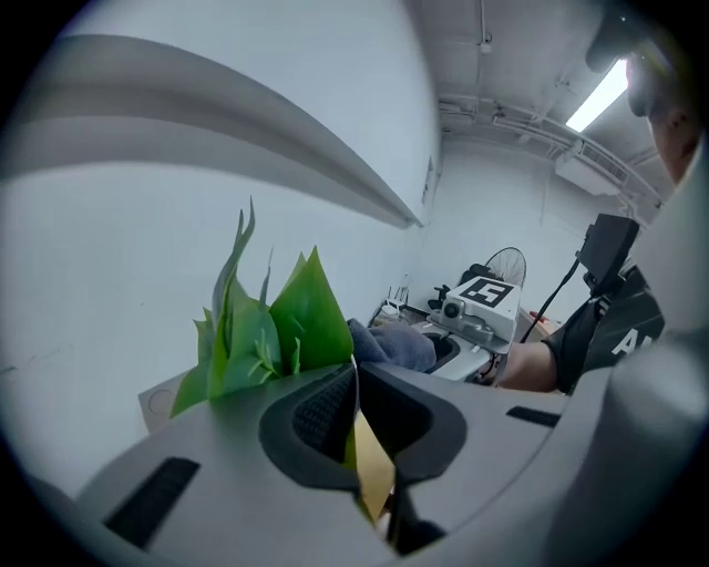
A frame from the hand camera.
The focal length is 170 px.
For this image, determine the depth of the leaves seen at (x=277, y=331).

The leaves seen at (x=277, y=331) sits about 11 centimetres away.

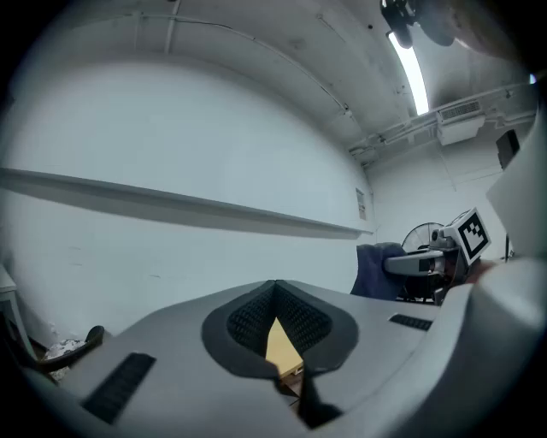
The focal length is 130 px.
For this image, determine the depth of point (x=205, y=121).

Point (x=205, y=121) sits about 78 centimetres away.

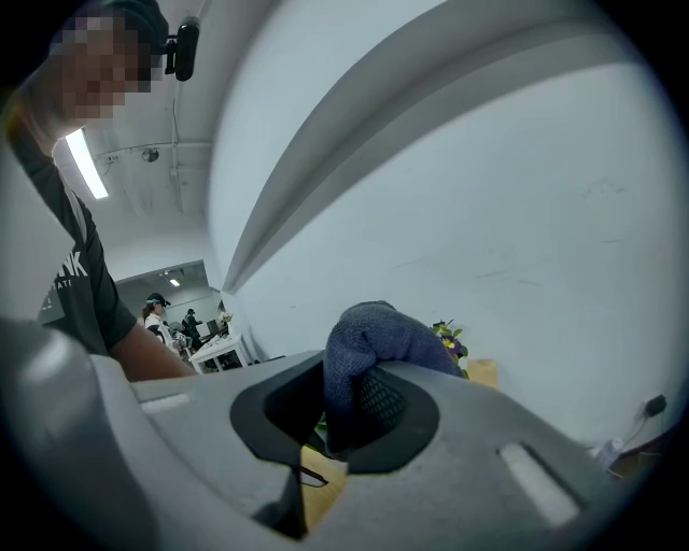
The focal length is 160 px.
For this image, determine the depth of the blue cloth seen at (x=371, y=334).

The blue cloth seen at (x=371, y=334) sits about 8 centimetres away.

